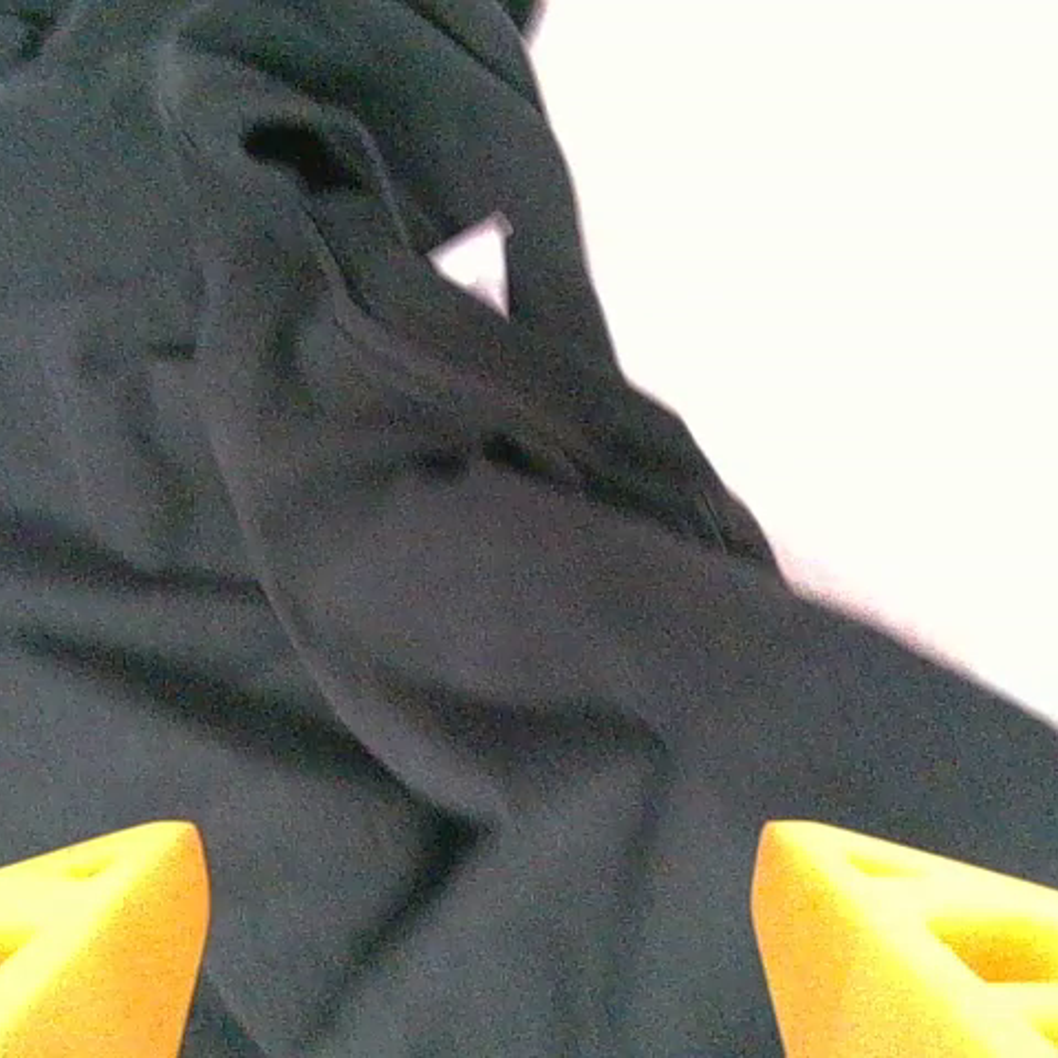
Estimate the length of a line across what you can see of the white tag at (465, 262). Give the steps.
Real size ≈ 1.9 cm
Edges: (432, 261), (505, 265)
Apparent size = √((505 − 432)² + (265 − 261)²) = 73 px
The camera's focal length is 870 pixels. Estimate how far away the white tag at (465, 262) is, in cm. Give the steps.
Distance from the camera = focal length × real size ÷ apparent size = 870 × 1.9 ÷ 73 = 22.6 cm
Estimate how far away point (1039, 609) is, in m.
0.196
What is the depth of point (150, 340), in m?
0.253
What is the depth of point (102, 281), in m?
0.257
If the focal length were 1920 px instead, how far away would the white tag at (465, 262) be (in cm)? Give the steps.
Distance from the camera = focal length × real size ÷ apparent size = 1920 × 1.9 ÷ 73 = 50.0 cm
